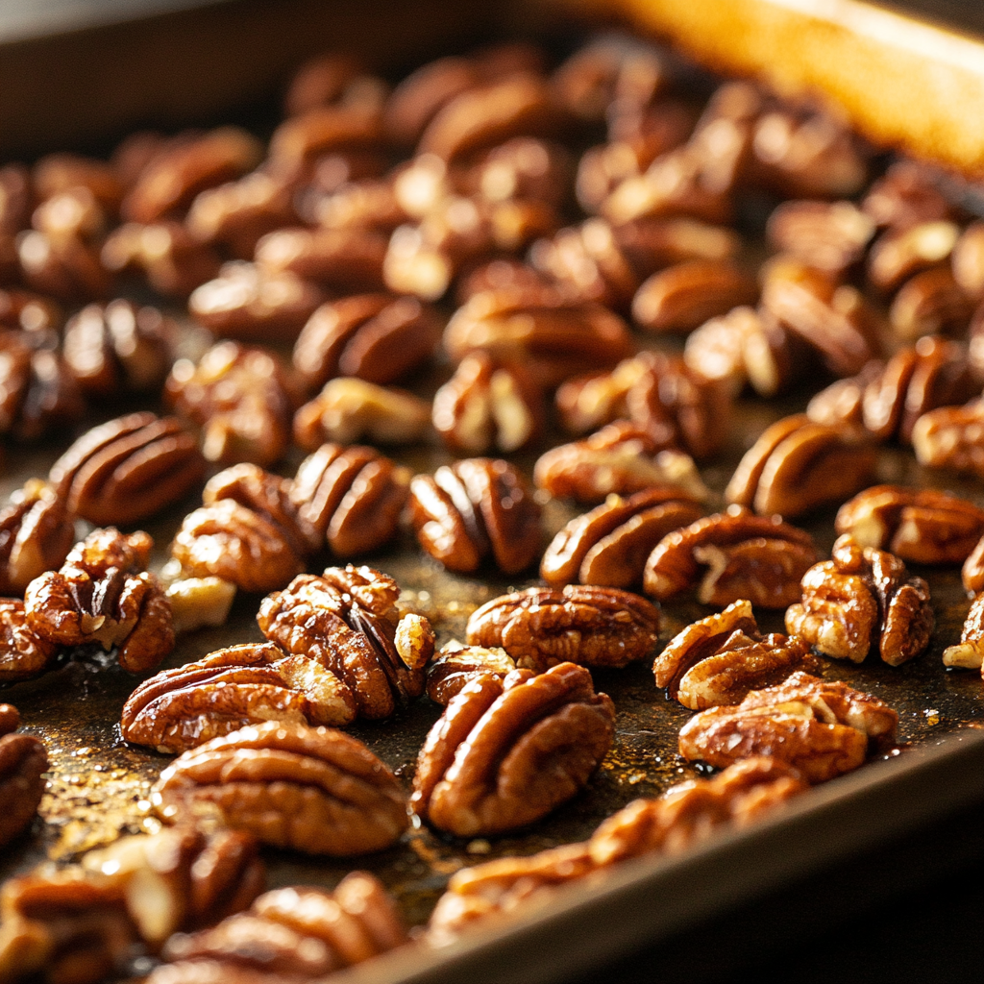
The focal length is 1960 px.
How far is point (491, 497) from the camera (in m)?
0.300
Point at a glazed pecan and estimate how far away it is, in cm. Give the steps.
Position in the image: (288, 790)
Edges: (160, 774), (405, 804)
Size in the image = sqrt((405 - 160)**2 + (804 - 774)**2) = 247 px
Real size ~ 3.0 cm
Depth = focal length * real size / size in the image = 1960 * 3.0 / 247 = 23.8 cm
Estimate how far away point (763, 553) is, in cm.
28.6
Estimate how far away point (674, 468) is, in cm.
31.2
